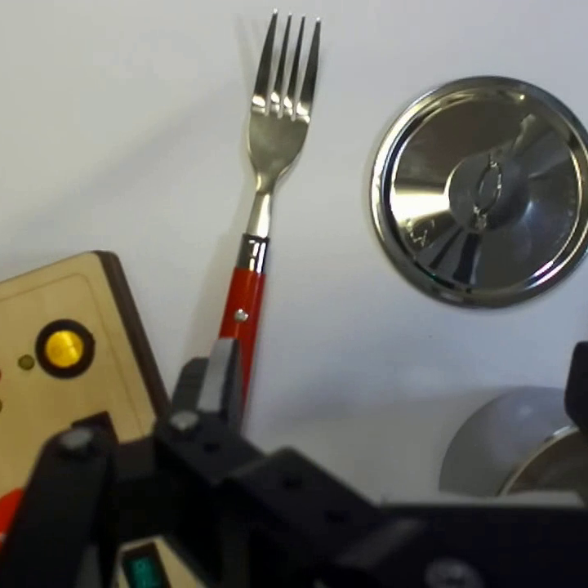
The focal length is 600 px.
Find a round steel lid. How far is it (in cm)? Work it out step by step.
Position in the image: (487, 170)
Edge pixels: (487, 77), (487, 306)
Span in pixels = 306 - 77 = 229 px
Physical span ≈ 9.9 cm
Distance from the camera = focal length · physical span / span in pixels = 600 · 9.9 / 229 = 25.9 cm
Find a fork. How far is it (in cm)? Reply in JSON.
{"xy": [279, 109], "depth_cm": 26.4}
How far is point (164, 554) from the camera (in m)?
0.241
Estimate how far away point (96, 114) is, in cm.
26.7
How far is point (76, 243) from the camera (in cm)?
26.8
